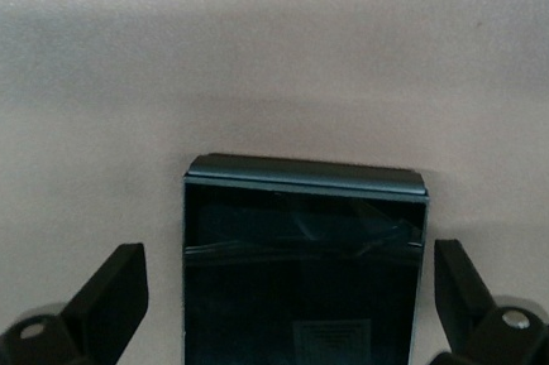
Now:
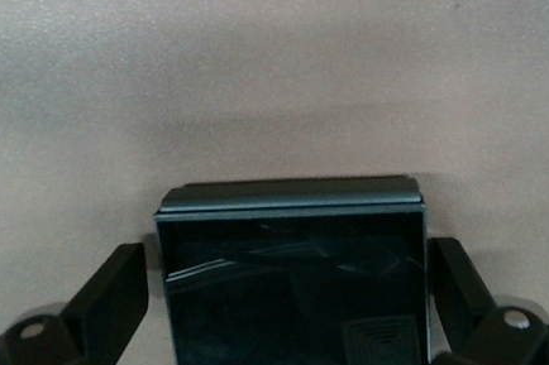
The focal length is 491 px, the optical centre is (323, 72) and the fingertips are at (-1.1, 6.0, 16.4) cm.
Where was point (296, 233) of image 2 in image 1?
[311, 211]
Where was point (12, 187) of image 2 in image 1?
[48, 136]
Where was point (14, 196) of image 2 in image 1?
[49, 144]
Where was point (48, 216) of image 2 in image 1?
[79, 167]
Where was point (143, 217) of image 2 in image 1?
[166, 179]
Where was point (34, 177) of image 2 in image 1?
[71, 129]
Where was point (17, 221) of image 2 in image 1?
[48, 168]
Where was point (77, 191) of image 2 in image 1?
[109, 147]
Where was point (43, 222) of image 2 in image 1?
[73, 173]
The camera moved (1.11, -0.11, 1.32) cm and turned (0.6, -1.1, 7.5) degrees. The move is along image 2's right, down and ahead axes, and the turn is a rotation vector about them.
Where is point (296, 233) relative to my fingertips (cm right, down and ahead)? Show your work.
Match in image 1: (311, 211)
Lens distortion: small
With the camera's turn undone = (311, 211) rotated by (-0.6, 1.1, -7.5) degrees = (339, 216)
Disparity in x = 339 - 296 = 43 px
Pixels from centre = 339 - 323 = 16 px
Depth = (focal length * move right - pixels from centre * move ahead) / disparity = (491 * 1.11 - 16 * 1.32) / 43 = (545.01 - 21.12) / 43 = 523.89 / 43 = 12.2 cm
Right of the camera = (x - centre x) * depth / focal length = (296 - 323) * 12.2 / 491 = -0.7 cm
Down from the camera = (y - centre y) * depth / focal length = (233 - 72) * 12.2 / 491 = 4.0 cm
Offset = (right, down, depth) - fingertips = (-0.7, 4.0, 12.2) - (-1.1, 6.0, 16.4) = (0.4, -2.0, -4.2) cm
Is that point where the fingertips would close? no
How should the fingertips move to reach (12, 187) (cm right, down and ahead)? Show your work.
Match in image 1: (48, 136)
Lens distortion: small
With the camera's turn undone = (48, 136) rotated by (-0.6, 1.1, -7.5) degrees = (71, 175)
Disparity in x = 71 - 12 = 59 px
Pixels from centre = 71 - 323 = -252 px
Depth = (focal length * move right - pixels from centre * move ahead) / disparity = (491 * 1.11 - (-252) * 1.32) / 59 = (545.01 - (-332.64)) / 59 = 877.65 / 59 = 14.9 cm
Right of the camera ≈ -9.6 cm
Down from the camera ≈ 3.5 cm
Offset = (right, down, depth) - fingertips = (-9.6, 3.5, 14.9) - (-1.1, 6.0, 16.4) = (-8.5, -2.5, -1.5) cm
Is that point where the fingertips would close? no
